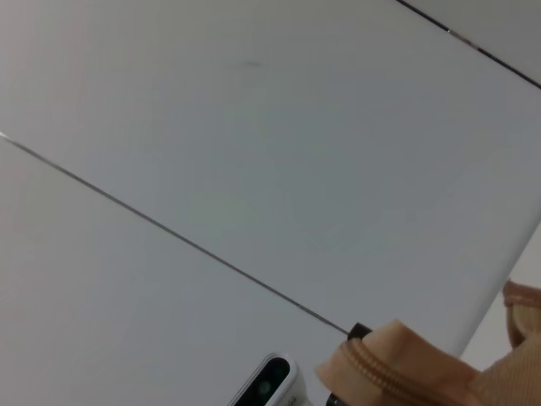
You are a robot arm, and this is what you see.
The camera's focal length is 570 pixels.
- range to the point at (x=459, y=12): 28.0 inches
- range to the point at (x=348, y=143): 28.9 inches
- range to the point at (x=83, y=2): 28.4 inches
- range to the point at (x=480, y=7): 27.3 inches
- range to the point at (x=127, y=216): 28.5 inches
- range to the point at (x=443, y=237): 29.2 inches
